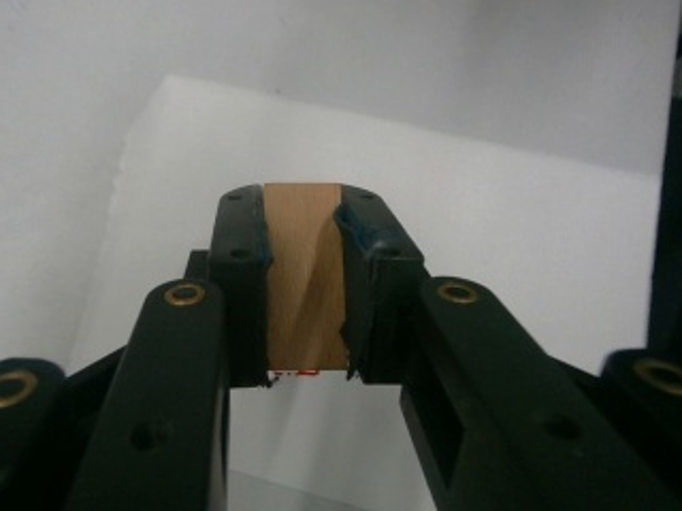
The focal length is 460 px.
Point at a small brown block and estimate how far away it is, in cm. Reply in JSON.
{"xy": [305, 279], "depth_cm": 9.8}
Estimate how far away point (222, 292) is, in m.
0.078
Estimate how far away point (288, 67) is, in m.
0.149
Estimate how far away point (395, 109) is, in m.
0.144
